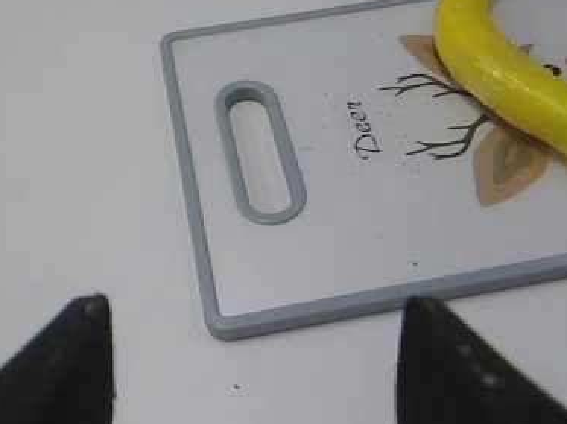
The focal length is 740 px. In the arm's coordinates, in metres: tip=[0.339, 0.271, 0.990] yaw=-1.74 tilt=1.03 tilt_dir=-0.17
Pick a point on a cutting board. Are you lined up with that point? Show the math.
Cutting board: pixel (405, 193)
Spot straight below the gripper: below the image
Error right in the image ≈ 0.089 m
Error up in the image ≈ 0.198 m
Image right, in the arm's axes = (cos(yaw), sin(yaw)) = (cos(-1.74), sin(-1.74)) = (-0.168, -0.986)
Image up, in the arm's axes = (-sin(yaw), cos(yaw)) = (0.986, -0.168)
Move = error right · image right + error up · image up = 0.089 · (-0.168, -0.986) + 0.198 · (0.986, -0.168) = (0.180, -0.121) m
Target = tip + move = (0.339, 0.271) + (0.180, -0.121) = (0.519, 0.150) m
Length of the move = √(0.180² + (-0.121)²) = 0.217 m
Lined up (within 0.02 m)? 0.217 ≥ 0.02, so no
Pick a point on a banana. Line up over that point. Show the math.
Banana: pixel (516, 87)
Spot straight below the gripper: below the image
Error right in the image ≈ 0.150 m
Error up in the image ≈ 0.245 m
Image right, in the arm's axes = (cos(yaw), sin(yaw)) = (cos(-1.74), sin(-1.74)) = (-0.168, -0.986)
Image up, in the arm's axes = (-sin(yaw), cos(yaw)) = (0.986, -0.168)
Move = error right · image right + error up · image up = 0.150 · (-0.168, -0.986) + 0.245 · (0.986, -0.168) = (0.216, -0.189) m
Target = tip + move = (0.339, 0.271) + (0.216, -0.189) = (0.555, 0.082) m
Length of the move = √(0.216² + (-0.189)²) = 0.287 m
Lined up already (within 0.02 m)? 0.287 ≥ 0.02, so no
